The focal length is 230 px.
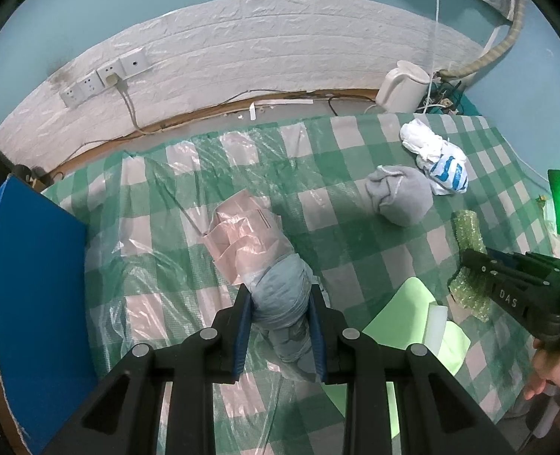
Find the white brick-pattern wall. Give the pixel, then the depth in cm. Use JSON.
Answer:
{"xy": [279, 43], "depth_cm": 52.1}

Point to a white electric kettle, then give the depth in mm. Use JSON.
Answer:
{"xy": [402, 86], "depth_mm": 529}

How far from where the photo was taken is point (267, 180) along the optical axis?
195 millimetres

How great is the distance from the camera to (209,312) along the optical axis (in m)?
0.155

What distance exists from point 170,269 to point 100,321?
8.1 cm

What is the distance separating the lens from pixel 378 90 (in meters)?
0.743

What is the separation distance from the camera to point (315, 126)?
207mm

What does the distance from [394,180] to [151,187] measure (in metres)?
0.203

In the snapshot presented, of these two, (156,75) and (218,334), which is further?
(156,75)

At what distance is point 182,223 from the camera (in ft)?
0.574

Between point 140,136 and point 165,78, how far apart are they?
0.864ft

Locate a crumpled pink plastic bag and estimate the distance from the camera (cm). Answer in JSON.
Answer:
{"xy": [242, 237], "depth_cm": 12.2}

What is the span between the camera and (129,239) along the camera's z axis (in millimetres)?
159

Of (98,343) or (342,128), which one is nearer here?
(98,343)

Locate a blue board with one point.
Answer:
(33, 297)

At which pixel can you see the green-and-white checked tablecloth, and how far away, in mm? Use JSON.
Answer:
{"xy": [335, 174], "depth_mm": 204}

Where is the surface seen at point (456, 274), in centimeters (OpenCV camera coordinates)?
(18.4, 4.8, 18.3)

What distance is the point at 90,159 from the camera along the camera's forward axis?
66.3cm

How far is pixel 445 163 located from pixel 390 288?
0.441ft

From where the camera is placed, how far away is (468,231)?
0.590 feet

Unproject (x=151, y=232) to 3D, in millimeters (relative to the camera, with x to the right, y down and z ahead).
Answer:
(-105, 4, 167)

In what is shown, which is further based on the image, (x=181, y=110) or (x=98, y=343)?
(x=181, y=110)
